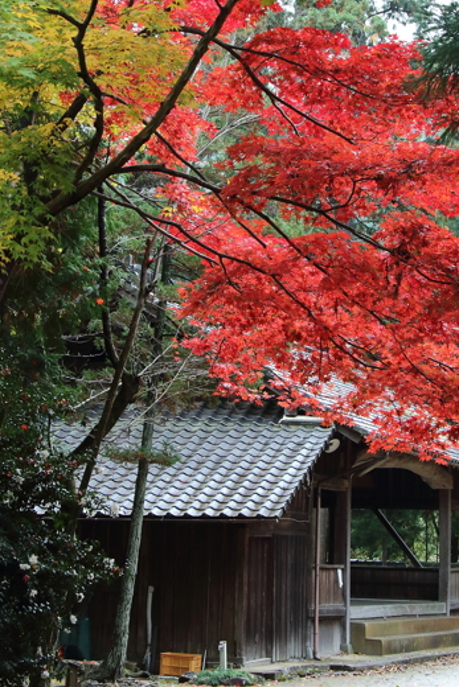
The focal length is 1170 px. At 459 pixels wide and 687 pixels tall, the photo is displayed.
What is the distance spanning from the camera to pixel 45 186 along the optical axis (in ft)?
23.4

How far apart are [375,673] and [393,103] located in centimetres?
1317

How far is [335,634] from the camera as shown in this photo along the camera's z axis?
20644 mm

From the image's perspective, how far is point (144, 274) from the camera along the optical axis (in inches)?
464

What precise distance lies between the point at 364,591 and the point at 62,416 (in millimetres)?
16646

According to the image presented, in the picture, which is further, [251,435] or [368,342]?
[251,435]

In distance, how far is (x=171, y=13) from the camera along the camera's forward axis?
7161 millimetres

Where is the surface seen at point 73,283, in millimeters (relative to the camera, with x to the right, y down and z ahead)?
(-1469, -571, 11099)

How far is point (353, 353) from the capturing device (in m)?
9.32

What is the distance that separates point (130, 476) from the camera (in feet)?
59.9

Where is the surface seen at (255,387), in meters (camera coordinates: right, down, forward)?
(0.41, 0.68, 18.19)

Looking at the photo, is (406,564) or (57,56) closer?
(57,56)

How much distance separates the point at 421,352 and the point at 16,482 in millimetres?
3485

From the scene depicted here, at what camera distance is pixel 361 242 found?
905 centimetres

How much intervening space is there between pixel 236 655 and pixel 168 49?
12556mm

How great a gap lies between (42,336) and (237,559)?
22.6 ft

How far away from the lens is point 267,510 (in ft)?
53.3

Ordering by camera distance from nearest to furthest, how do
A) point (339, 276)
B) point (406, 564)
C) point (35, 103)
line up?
1. point (35, 103)
2. point (339, 276)
3. point (406, 564)

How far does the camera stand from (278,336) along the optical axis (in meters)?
9.27

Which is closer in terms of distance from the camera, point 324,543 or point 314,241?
point 314,241

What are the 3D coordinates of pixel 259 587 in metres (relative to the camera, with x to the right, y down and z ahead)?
(0.47, 3.70, 18.11)

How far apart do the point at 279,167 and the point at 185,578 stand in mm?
11021

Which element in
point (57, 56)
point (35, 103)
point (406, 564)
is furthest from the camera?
point (406, 564)
